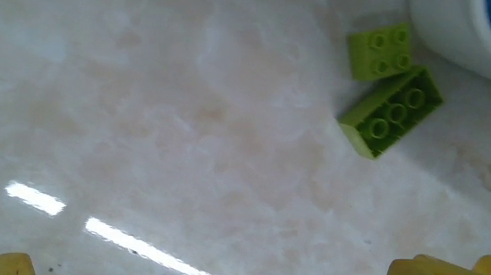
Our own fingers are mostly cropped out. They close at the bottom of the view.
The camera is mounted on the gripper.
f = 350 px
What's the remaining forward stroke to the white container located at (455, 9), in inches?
5.6
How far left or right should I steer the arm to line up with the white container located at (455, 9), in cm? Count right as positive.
13.8
